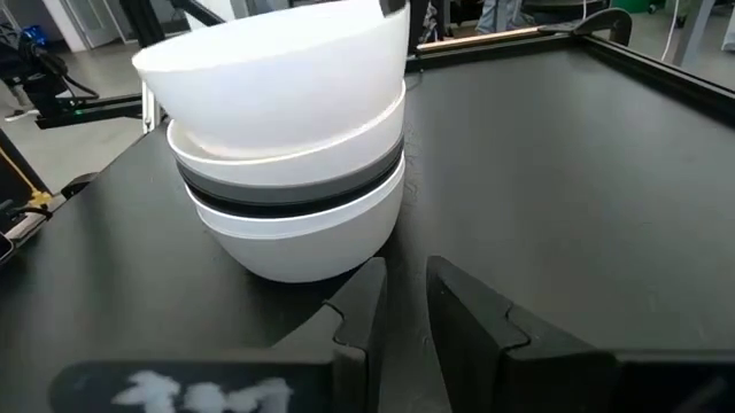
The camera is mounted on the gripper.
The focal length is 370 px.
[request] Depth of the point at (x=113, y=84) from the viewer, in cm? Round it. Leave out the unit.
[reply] 312
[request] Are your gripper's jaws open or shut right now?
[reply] My gripper's jaws are open, with a gap between them.
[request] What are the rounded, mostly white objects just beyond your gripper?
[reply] They are bowls.
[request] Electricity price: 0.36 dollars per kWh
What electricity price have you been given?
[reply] The electricity price is 0.36 dollars per kWh.
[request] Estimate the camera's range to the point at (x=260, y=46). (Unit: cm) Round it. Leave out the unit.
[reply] 27
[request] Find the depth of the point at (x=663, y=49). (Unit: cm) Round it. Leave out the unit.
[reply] 235
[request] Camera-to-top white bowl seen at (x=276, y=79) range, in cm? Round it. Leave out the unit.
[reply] 16
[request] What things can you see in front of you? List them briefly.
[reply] Stacked bowls, dark table, gripper jaws, floor
